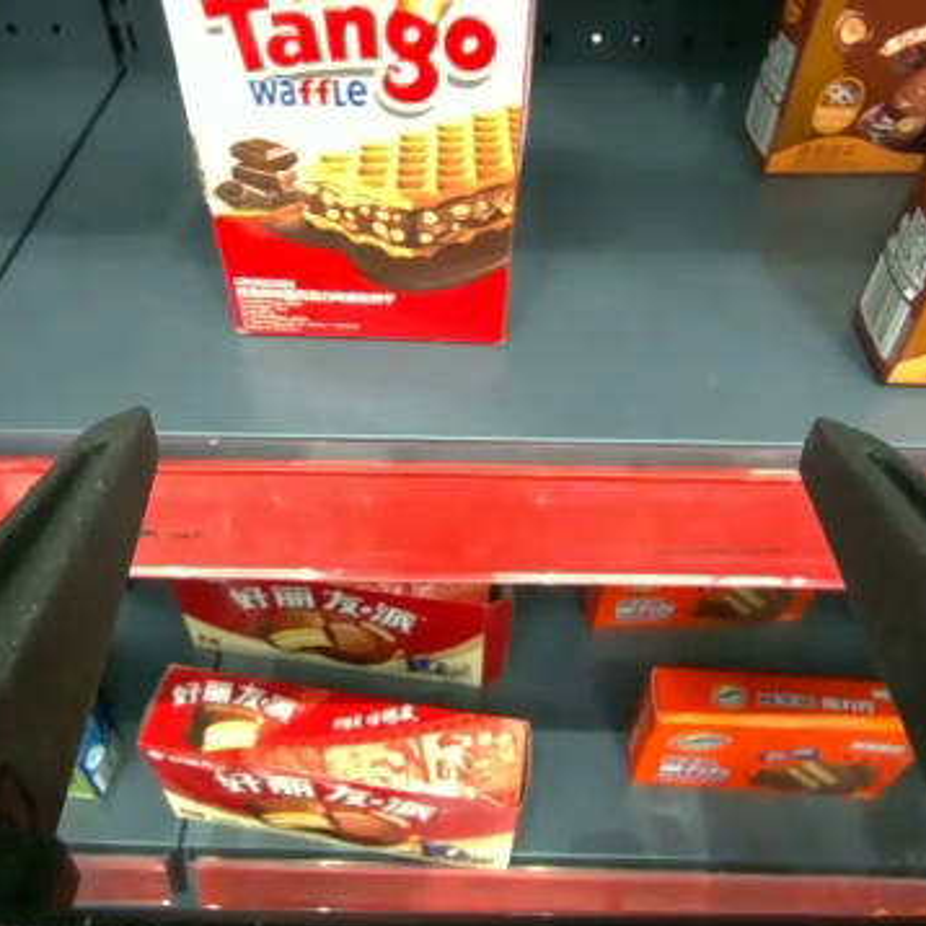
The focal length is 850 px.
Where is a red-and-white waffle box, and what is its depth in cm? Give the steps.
Position in the image: (425, 632)
Edge pixels: (189, 629), (507, 635)
Size in pixels = sqrt((507 - 189)^2 + (635 - 629)^2) = 318 px
Real size ≈ 26.5 cm
Distance from the camera = focal length * real size / size in pixels = 850 * 26.5 / 318 = 70.8 cm
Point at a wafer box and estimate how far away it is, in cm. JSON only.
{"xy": [800, 735], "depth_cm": 59.2}
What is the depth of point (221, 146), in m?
0.276
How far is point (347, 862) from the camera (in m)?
0.601
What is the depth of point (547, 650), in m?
0.709
